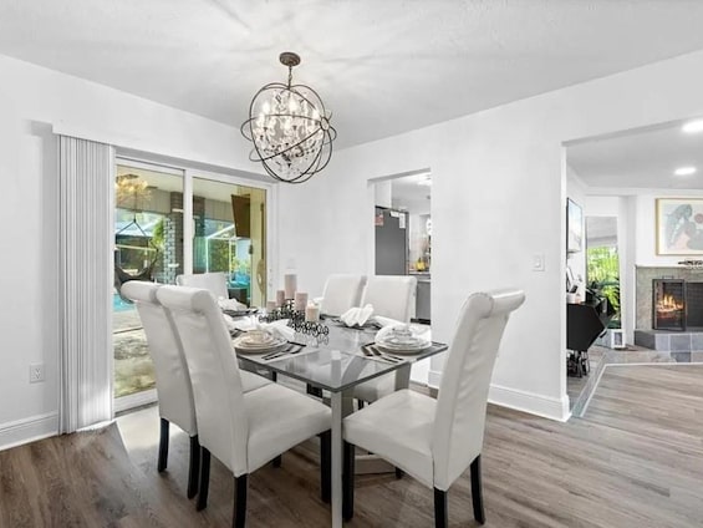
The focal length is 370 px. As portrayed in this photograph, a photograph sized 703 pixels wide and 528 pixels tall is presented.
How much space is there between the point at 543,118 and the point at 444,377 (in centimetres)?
238

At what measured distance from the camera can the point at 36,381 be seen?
244 cm

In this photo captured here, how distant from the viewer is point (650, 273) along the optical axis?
525cm

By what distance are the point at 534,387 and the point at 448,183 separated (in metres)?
1.82

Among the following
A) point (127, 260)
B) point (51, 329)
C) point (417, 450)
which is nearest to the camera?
point (417, 450)

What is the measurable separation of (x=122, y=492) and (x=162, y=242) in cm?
202

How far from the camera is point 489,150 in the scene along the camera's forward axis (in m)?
3.08

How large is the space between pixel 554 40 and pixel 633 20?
1.21 feet

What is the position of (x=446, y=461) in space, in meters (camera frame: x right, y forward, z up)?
(0.35, 1.38, -0.74)

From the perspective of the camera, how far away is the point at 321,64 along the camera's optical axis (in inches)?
93.6

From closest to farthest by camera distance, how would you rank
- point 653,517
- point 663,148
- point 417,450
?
point 417,450 < point 653,517 < point 663,148

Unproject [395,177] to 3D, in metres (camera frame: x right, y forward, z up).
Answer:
(0.45, 3.80, 0.89)

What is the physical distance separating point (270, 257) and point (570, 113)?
3.09m

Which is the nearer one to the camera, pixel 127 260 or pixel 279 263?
pixel 127 260

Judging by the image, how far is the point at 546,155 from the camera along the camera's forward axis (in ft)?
9.18

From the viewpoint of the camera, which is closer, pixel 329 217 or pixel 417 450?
pixel 417 450

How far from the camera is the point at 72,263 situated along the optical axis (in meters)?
2.51

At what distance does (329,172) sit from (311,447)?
9.65ft

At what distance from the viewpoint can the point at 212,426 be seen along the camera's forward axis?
1.58m

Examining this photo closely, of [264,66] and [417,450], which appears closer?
[417,450]

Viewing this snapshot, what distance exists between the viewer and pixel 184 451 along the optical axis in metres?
2.26

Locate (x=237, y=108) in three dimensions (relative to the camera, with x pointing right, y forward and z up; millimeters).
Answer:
(-978, 3146, 1325)

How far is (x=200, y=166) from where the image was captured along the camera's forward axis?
11.2 ft
